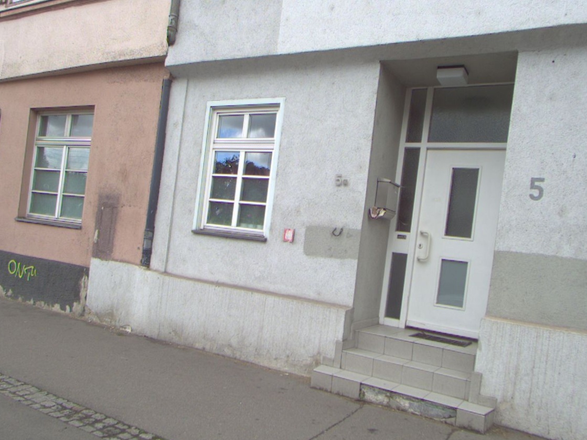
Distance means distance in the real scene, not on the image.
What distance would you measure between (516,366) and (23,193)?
7.85 meters

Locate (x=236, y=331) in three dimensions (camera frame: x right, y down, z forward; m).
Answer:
(-0.69, 1.29, 6.14)

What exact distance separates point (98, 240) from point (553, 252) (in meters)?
5.92

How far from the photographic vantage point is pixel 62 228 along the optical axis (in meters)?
7.96

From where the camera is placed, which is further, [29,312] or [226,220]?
[29,312]

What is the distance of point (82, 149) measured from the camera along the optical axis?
320 inches

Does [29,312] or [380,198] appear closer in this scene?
[380,198]

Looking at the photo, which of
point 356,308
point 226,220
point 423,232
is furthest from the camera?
point 226,220

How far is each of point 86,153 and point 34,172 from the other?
1301 millimetres

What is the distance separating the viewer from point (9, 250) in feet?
28.1

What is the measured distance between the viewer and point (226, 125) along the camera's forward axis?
7244 millimetres

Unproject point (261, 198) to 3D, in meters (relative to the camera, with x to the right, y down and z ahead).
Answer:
(-0.43, -0.27, 6.80)

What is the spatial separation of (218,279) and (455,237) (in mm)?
2925

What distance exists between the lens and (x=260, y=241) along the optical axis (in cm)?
630

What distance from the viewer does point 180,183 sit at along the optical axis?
7.05 m

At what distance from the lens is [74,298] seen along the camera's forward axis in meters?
7.64

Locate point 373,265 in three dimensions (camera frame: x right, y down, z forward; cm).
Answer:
(92, 51, 601)

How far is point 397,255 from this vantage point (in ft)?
21.3

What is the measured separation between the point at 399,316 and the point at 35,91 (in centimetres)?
680

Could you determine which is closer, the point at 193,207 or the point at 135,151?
the point at 193,207

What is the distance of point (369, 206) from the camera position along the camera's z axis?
18.8ft

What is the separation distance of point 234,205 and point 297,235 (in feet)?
3.45

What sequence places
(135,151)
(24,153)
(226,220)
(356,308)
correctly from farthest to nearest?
1. (24,153)
2. (135,151)
3. (226,220)
4. (356,308)
